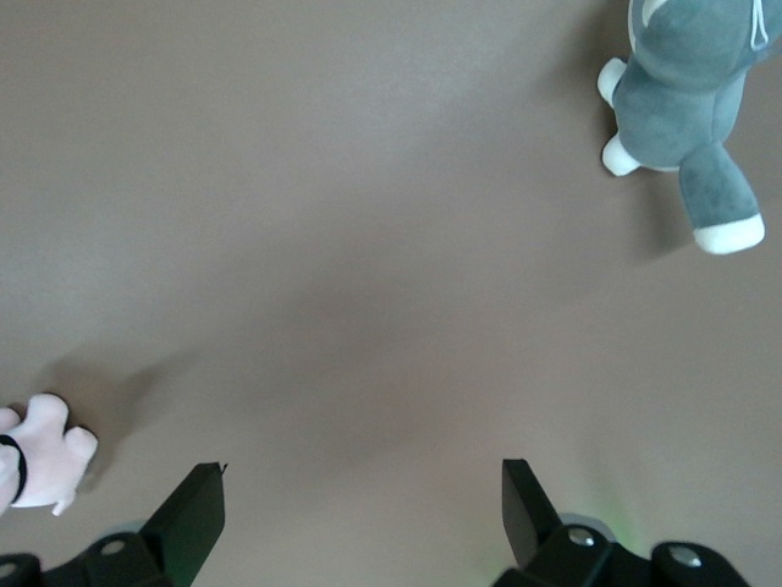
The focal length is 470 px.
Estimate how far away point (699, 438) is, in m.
0.60
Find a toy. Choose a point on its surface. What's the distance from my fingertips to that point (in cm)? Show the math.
Where the fingertips would meet: at (362, 467), depth ≈ 16.4 cm
Toy: at (44, 461), depth ≈ 50.7 cm
Ahead = object depth - fingertip depth = 50.7 - 16.4 = 34.3 cm
Right of the fingertips ≈ -36.7 cm
Down from the fingertips ≈ 12.0 cm
Total distance = sqrt(ahead^2 + right^2 + down^2) = sqrt(34.3^2 + (-36.7)^2 + 12.0^2) = 51.6 cm
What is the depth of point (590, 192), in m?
0.50
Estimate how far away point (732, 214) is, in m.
0.40
